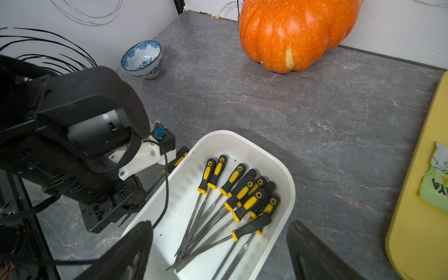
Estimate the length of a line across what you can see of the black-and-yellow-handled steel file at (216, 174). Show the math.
Actual size ≈ 6.1 cm
Edge pixels: (211, 188), (224, 155)
Size in the image = √((224 - 211)² + (188 - 155)²) = 35 px
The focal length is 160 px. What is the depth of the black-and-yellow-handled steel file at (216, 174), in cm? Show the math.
Distance = focal length × actual size / size in the image = 160 × 6.1 / 35 = 27.9 cm
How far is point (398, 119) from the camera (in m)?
0.284
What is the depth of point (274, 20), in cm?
28.5
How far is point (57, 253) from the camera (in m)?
0.285
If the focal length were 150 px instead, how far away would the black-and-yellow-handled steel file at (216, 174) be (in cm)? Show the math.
Distance = focal length × actual size / size in the image = 150 × 6.1 / 35 = 26.1 cm
